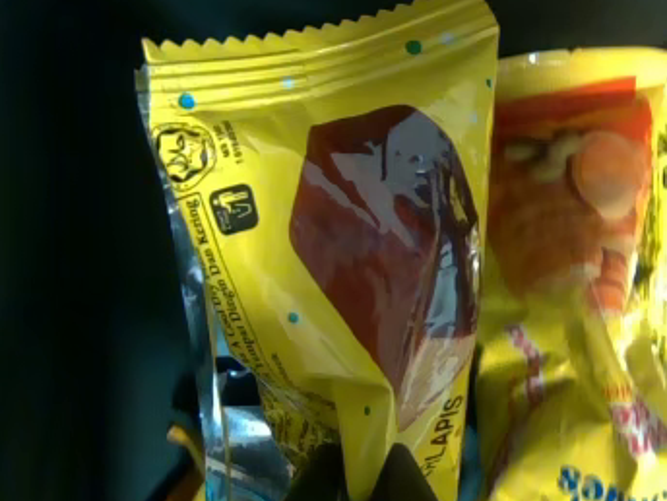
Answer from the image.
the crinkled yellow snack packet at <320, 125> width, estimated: 38 millimetres.
